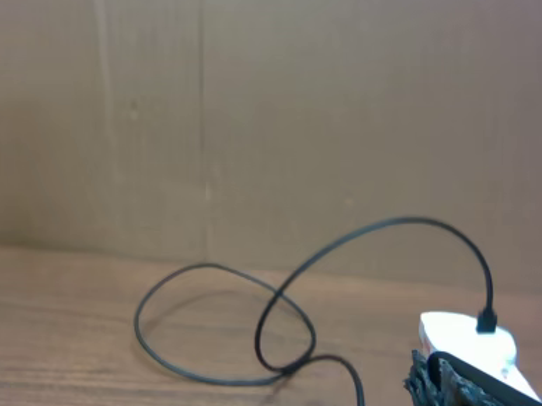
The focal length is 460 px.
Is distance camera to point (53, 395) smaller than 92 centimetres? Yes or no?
yes
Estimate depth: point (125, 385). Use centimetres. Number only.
40.9
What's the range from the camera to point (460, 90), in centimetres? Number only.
55.5
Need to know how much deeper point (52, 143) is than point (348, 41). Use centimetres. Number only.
9.1
